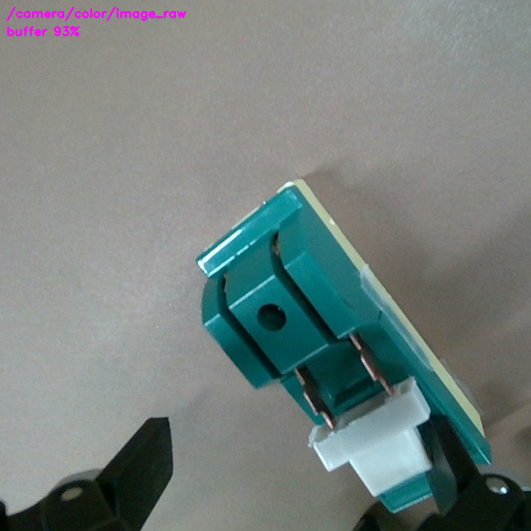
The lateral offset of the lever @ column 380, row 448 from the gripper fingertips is 27 millimetres to the right.
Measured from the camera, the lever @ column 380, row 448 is 130 millimetres away.
